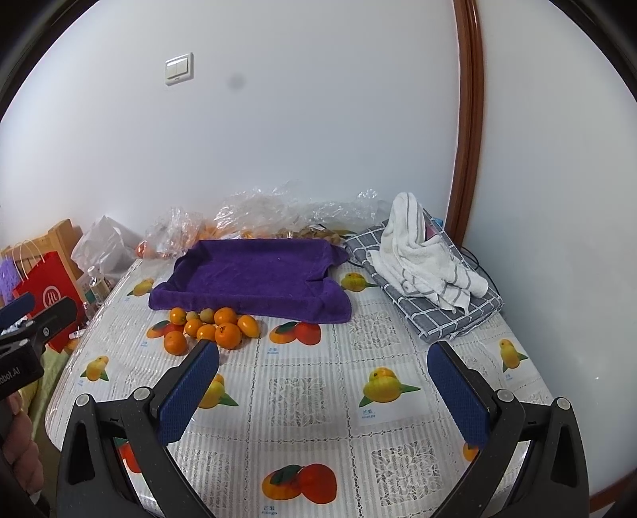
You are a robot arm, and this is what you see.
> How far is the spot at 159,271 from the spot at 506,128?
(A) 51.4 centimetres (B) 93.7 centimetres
B
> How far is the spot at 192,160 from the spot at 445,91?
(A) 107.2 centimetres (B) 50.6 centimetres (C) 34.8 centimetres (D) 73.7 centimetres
D
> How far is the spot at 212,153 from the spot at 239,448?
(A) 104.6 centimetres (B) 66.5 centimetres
B
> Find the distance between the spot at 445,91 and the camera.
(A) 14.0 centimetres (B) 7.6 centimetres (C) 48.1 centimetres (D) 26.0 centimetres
C
